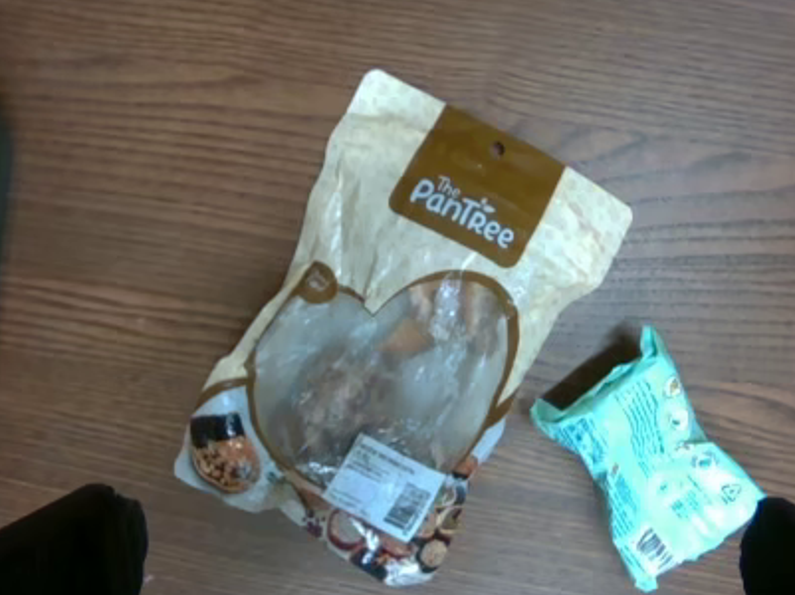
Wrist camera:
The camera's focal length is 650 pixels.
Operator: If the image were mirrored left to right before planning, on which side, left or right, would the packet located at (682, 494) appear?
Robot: left
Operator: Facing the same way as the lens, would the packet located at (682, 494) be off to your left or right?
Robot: right
